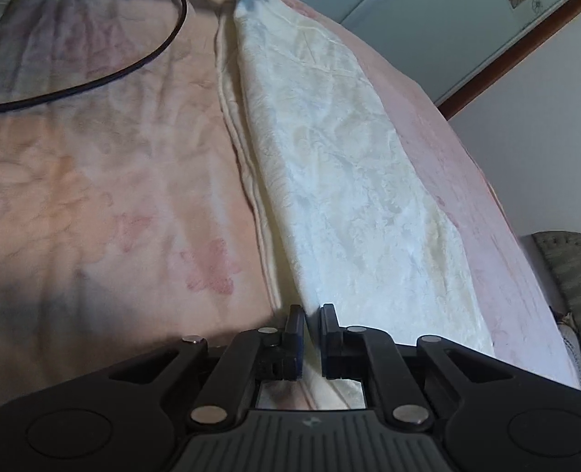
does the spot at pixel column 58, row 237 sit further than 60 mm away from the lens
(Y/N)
Y
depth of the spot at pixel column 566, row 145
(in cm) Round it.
The spot at pixel column 566, row 145 sits about 116 cm away.
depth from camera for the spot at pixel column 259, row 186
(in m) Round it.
Roughly 0.19 m from the viewpoint.
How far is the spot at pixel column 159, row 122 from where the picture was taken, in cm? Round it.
18 cm from the camera.
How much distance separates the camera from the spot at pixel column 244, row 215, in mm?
178 mm, roughly.
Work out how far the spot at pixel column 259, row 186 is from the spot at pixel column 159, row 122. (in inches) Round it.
Around 3 in.
